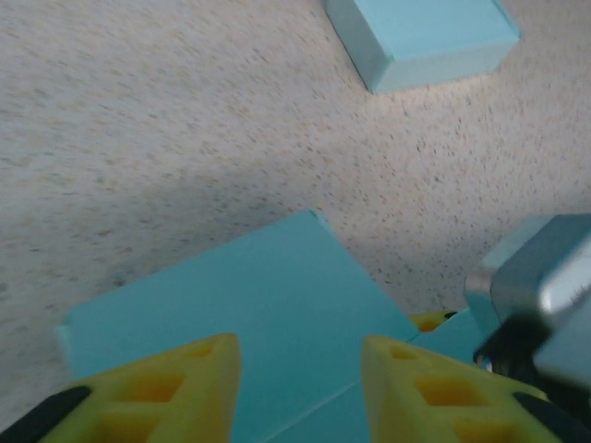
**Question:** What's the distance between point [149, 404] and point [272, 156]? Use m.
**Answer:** around 0.234 metres

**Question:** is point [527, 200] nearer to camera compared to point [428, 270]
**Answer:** no

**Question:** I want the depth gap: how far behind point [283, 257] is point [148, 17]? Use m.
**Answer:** around 0.106 metres

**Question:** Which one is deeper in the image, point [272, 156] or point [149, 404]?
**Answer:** point [272, 156]

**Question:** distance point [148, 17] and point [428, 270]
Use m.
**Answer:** around 0.311 metres

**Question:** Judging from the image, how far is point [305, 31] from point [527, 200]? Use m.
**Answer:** around 0.254 metres

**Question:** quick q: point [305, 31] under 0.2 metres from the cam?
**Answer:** no

